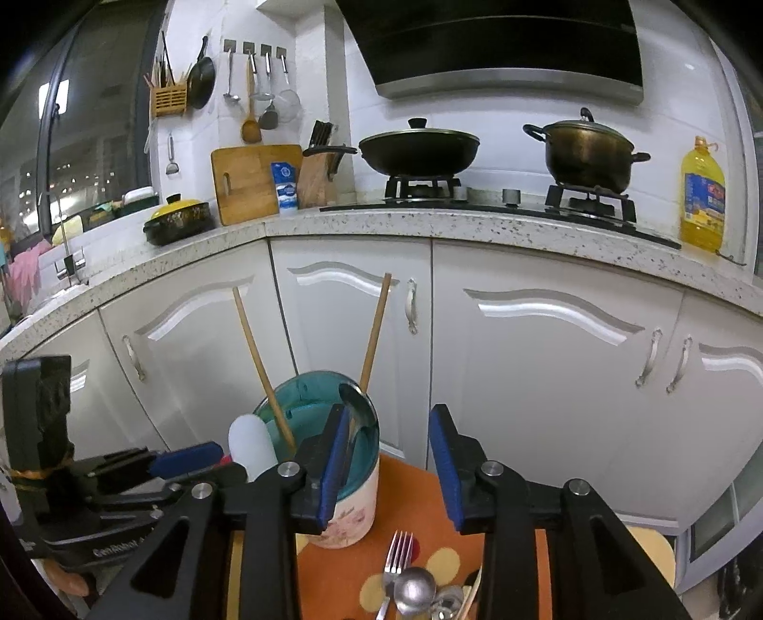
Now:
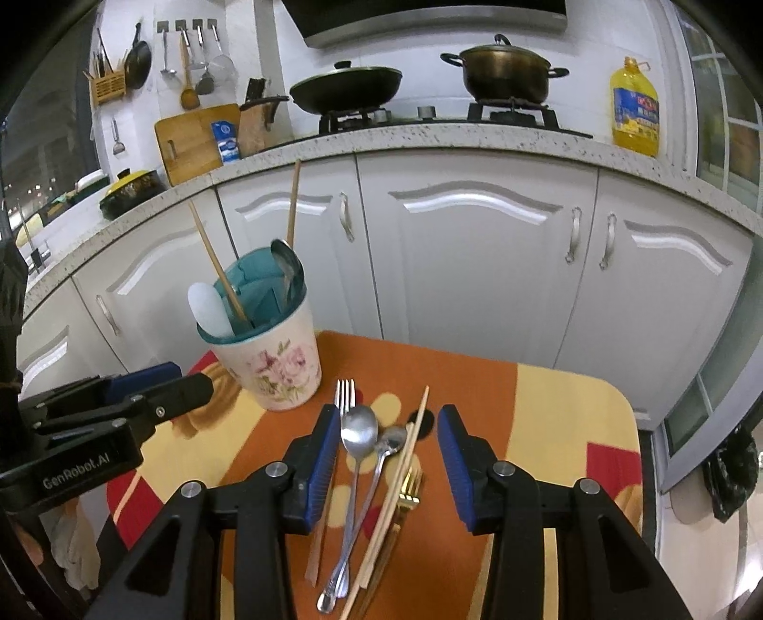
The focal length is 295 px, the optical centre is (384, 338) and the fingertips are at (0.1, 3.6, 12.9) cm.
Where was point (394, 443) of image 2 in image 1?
[448, 603]
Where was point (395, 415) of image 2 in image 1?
[452, 574]
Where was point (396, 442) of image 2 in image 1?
[450, 602]
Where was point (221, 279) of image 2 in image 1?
[269, 402]
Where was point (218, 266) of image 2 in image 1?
[266, 385]
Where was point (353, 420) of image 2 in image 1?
[407, 582]
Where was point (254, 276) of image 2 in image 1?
[312, 397]
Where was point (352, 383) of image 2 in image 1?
[411, 535]
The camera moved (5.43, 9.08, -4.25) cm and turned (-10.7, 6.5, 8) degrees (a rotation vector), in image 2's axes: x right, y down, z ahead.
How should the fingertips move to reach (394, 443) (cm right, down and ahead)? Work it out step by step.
Match in image 1: (448, 603)
Lens distortion: too large to triangulate
Estimated depth ~ 25.7 cm
Right of the camera ~ 0.9 cm
Down from the camera ~ 9.6 cm
Offset = (right, down, depth) - fingertips = (0.9, 9.6, 25.7) - (0.1, 3.6, 12.9) = (0.8, 6.0, 12.8) cm
Would closing now pinch that exact spot? no
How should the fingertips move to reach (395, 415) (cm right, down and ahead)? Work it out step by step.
Match in image 1: (452, 574)
Lens distortion: too large to triangulate
Estimated depth ~ 29.0 cm
Right of the camera = (x - centre x) * depth / focal length = (395 - 384) * 29.0 / 295 = 1.1 cm
Down from the camera = (y - centre y) * depth / focal length = (415 - 338) * 29.0 / 295 = 7.6 cm
Offset = (right, down, depth) - fingertips = (1.1, 7.6, 29.0) - (0.1, 3.6, 12.9) = (1.0, 4.0, 16.1) cm
Would closing now pinch that exact spot? no
